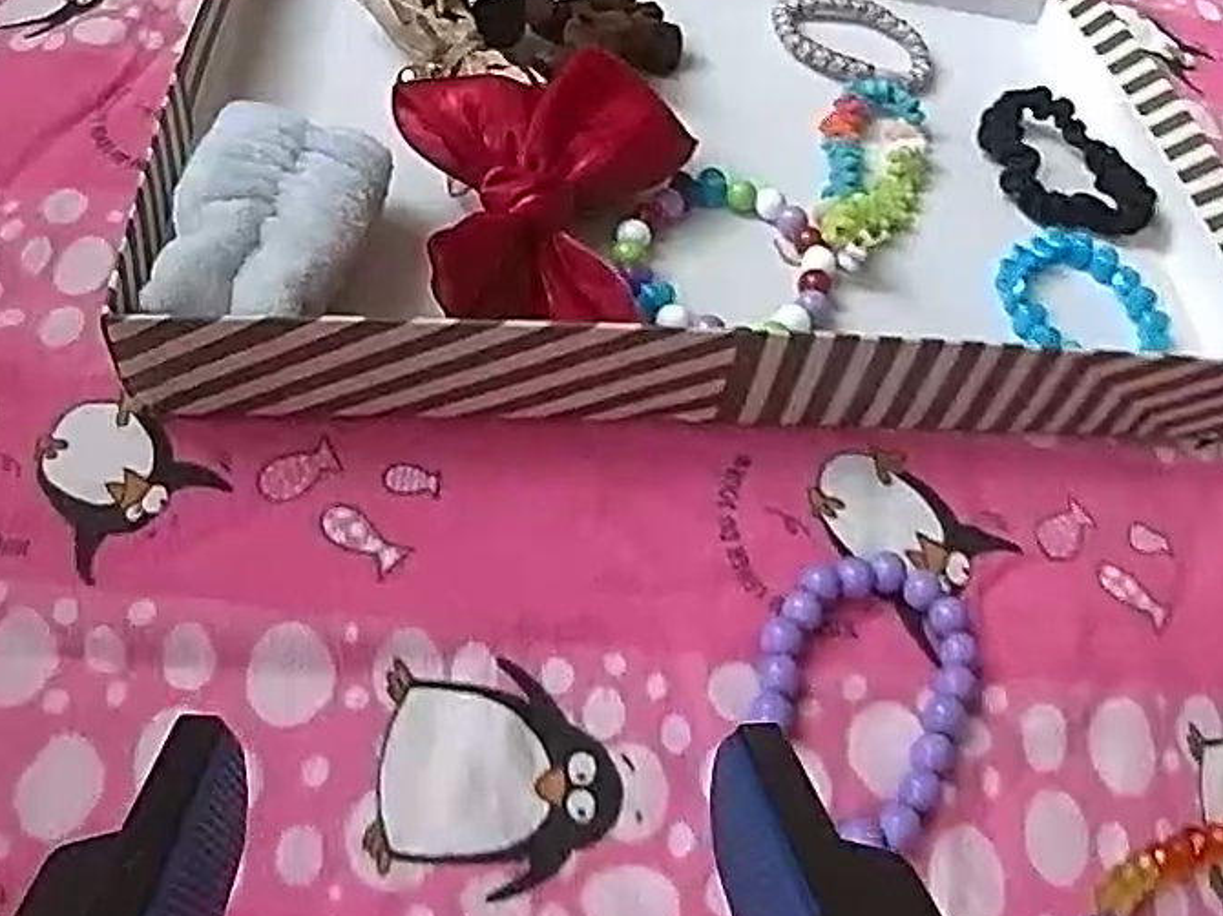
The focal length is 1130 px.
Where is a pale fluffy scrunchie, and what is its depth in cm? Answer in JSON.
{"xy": [280, 199], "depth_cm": 26.6}
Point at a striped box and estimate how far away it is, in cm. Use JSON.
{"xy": [340, 365], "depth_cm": 25.5}
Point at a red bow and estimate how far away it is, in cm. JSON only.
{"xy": [574, 150], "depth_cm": 29.6}
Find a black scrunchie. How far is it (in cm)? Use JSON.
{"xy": [1110, 216], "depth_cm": 31.6}
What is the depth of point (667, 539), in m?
0.258
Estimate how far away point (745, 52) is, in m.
0.369
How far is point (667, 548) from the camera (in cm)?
25.6
